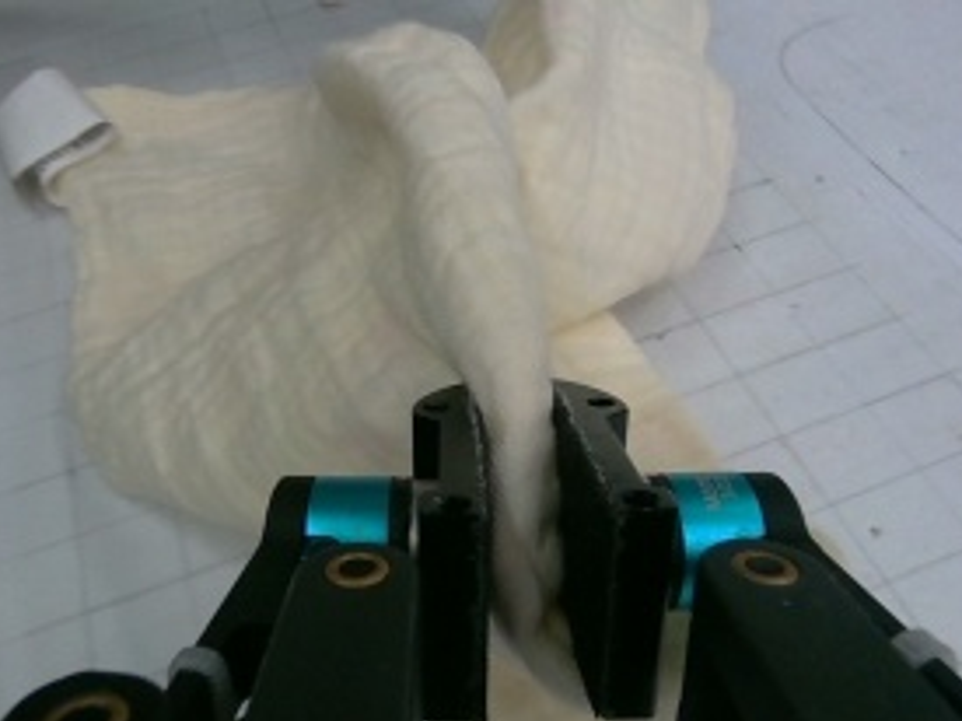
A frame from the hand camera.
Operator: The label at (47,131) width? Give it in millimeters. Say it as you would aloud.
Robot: Thirty-four millimetres.
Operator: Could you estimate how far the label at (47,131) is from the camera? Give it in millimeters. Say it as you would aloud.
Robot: Two hundred thirty-six millimetres.
